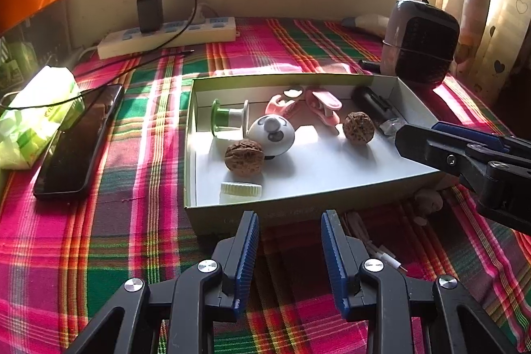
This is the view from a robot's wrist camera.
1. Determine whether the walnut seen at (x=245, y=157) is wider than 7 cm.
no
2. What is the Euclidean distance between the walnut seen at (x=245, y=157) and the black phone seen at (x=85, y=137), in centimetres? Digits only.
17.3
